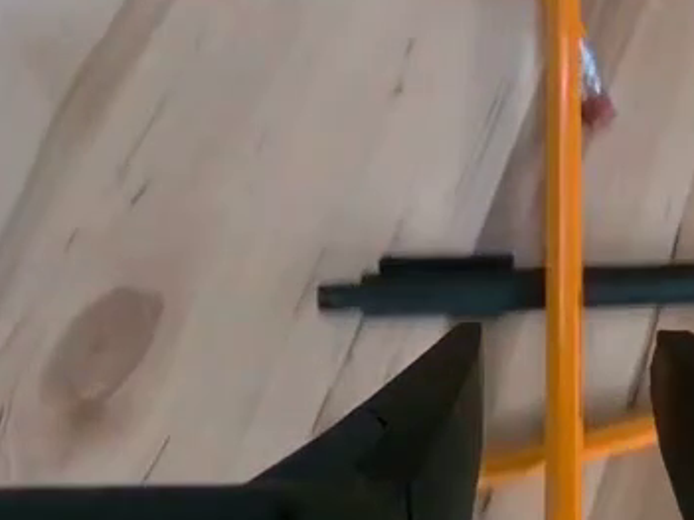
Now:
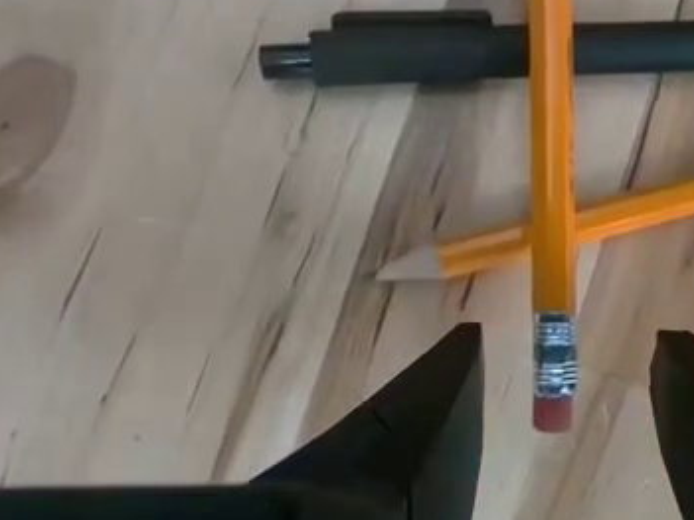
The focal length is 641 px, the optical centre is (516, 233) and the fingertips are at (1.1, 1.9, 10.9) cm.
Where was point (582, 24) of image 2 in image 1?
[589, 265]
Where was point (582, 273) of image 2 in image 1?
[588, 491]
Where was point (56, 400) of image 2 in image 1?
out of view
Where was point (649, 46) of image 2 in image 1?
[648, 283]
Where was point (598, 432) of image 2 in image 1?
out of view
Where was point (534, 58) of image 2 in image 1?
[550, 288]
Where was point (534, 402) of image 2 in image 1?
out of view
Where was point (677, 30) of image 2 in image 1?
[672, 269]
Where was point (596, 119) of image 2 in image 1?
[602, 345]
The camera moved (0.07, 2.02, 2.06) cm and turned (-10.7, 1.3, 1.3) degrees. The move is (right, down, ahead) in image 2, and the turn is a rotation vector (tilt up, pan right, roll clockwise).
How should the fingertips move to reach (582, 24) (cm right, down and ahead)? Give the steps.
Match in image 1: (589, 265)
Lens distortion: small
With the camera's turn undone = (589, 265) rotated by (10.7, -1.3, -1.3) degrees = (574, 143)
Shift in y = 143 - 24 = 119 px
Pixels from centre = 143 - 233 = -90 px
Depth = (focal length * move down - pixels from centre * move ahead) / shift = (641 * 2.02 - (-90) * 2.06) / 119 = (1294.82 - (-185.4)) / 119 = 1480.22 / 119 = 12.4 cm
Right of the camera = (x - centre x) * depth / focal length = (582 - 516) * 12.4 / 641 = 1.3 cm
Down from the camera = (y - centre y) * depth / focal length = (24 - 233) * 12.4 / 641 = -4.0 cm
Offset = (right, down, depth) - fingertips = (1.3, -4.0, 12.4) - (1.1, 1.9, 10.9) = (0.2, -5.9, 1.5) cm
Would the fingertips close on that exact spot? no
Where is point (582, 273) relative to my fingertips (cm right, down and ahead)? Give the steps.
Match in image 1: (588, 491)
Lens distortion: small
With the camera's turn undone = (588, 491) rotated by (10.7, -1.3, -1.3) degrees = (574, 358)
Shift in y = 358 - 273 = 85 px
Pixels from centre = 358 - 233 = 125 px
Depth = (focal length * move down - pixels from centre * move ahead) / shift = (641 * 2.02 - 125 * 2.06) / 85 = (1294.82 - 257.5) / 85 = 1037.32 / 85 = 12.2 cm
Right of the camera = (x - centre x) * depth / focal length = (582 - 516) * 12.2 / 641 = 1.3 cm
Down from the camera = (y - centre y) * depth / focal length = (273 - 233) * 12.2 / 641 = 0.8 cm
Offset = (right, down, depth) - fingertips = (1.3, 0.8, 12.2) - (1.1, 1.9, 10.9) = (0.2, -1.1, 1.3) cm
Would the fingertips close on that exact spot? maybe
